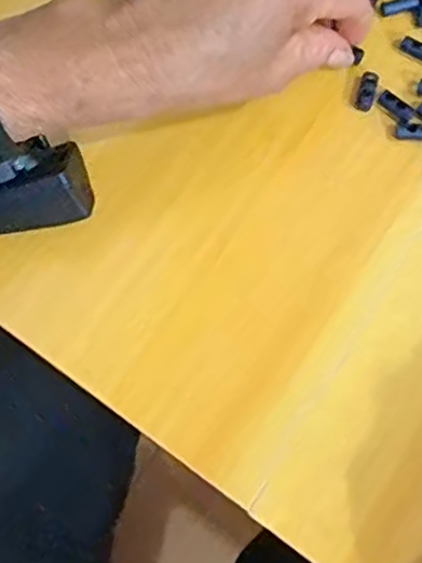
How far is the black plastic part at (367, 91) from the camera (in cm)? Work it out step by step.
Edge pixels: (372, 72), (360, 111)
Real size: about 1.9 cm
Apparent size = sqrt((372 - 360)^2 + (111 - 72)^2) = 41 px
Focal length: about 680 px
Depth = focal length * real size / apparent size = 680 * 1.9 / 41 = 31.5 cm
